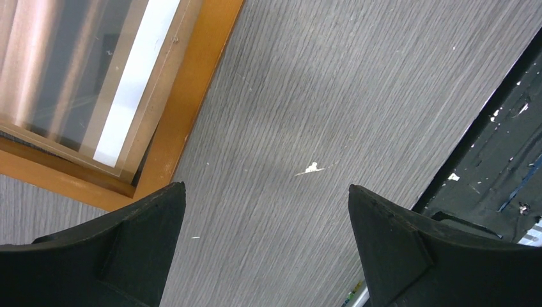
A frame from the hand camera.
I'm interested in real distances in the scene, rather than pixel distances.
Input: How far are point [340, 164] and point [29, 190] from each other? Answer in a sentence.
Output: The segment joining point [340, 164] and point [29, 190] has a length of 10.1 inches.
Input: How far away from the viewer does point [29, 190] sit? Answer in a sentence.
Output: From the lens, point [29, 190] is about 8.8 inches away.
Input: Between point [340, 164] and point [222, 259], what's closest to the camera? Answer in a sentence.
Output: The nearer to the camera, of point [340, 164] and point [222, 259], is point [340, 164].
